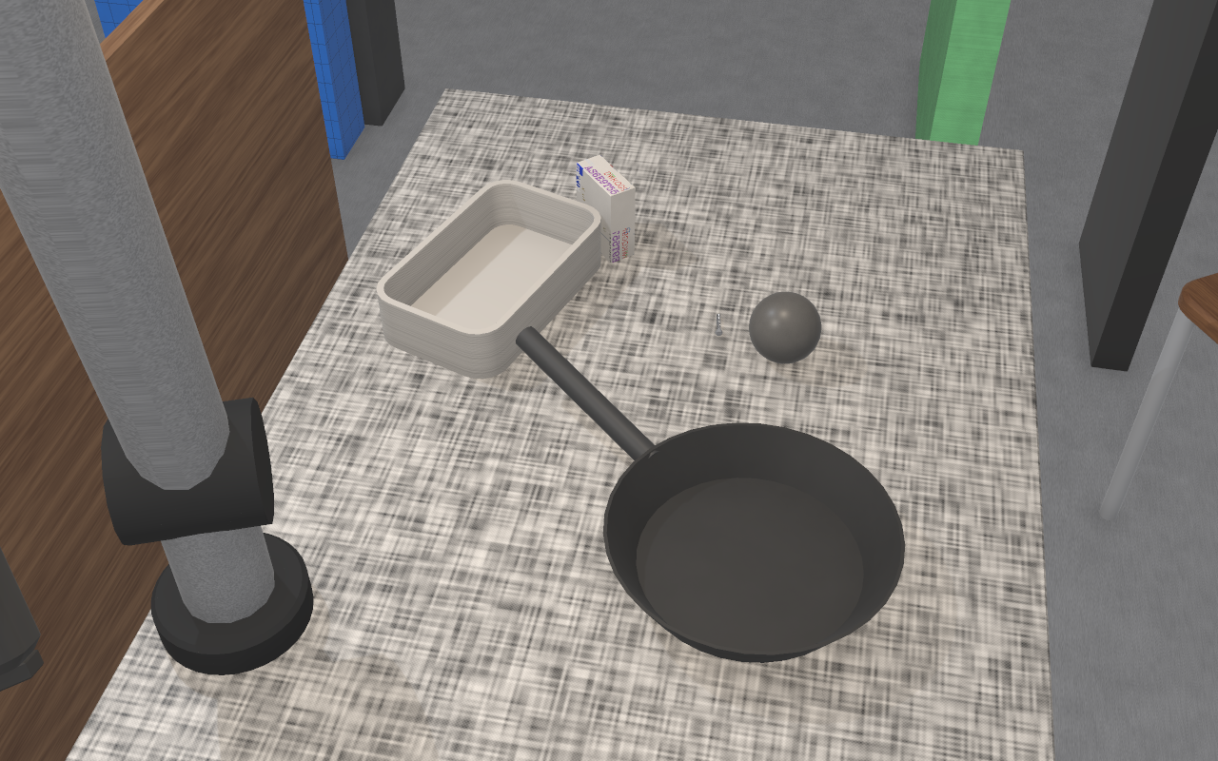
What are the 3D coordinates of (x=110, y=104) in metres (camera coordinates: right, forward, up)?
(-0.249, 0.650, 0.138)

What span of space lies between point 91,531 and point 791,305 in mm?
711

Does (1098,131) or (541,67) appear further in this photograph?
(541,67)

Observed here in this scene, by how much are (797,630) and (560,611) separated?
187 millimetres

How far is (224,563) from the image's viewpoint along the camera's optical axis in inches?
37.04

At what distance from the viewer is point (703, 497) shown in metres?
1.12

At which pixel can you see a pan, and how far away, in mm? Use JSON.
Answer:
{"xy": [741, 530], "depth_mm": 1090}

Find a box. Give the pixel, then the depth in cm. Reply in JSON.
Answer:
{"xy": [609, 204], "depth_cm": 131.0}

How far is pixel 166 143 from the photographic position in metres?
1.31

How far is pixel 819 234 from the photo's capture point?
1.40 meters

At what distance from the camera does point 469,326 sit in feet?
4.21

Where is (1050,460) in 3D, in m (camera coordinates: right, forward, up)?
(0.741, 2.181, -0.135)

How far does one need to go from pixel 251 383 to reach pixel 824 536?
80.8 cm

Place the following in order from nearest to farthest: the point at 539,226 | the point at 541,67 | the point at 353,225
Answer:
1. the point at 539,226
2. the point at 353,225
3. the point at 541,67

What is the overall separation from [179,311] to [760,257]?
0.73m

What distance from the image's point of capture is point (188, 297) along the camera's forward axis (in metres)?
1.40

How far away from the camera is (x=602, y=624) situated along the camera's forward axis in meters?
1.02

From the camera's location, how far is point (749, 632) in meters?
1.01

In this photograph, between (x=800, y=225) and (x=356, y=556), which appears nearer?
(x=356, y=556)
